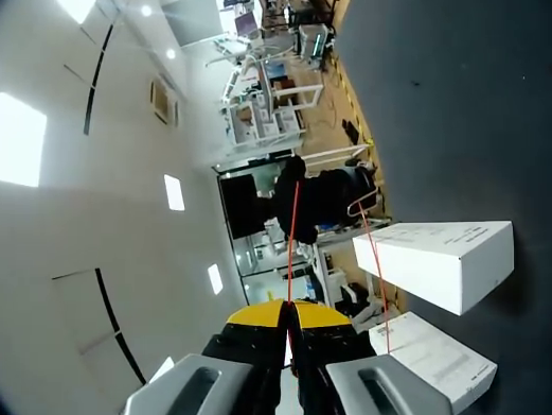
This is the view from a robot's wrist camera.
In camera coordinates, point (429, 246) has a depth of 20 cm.
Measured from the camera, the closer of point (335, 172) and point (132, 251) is point (335, 172).
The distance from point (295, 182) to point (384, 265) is 129 cm.
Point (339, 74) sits 203 cm from the camera.
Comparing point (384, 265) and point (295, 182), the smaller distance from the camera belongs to point (384, 265).
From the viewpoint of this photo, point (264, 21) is 154 cm away.
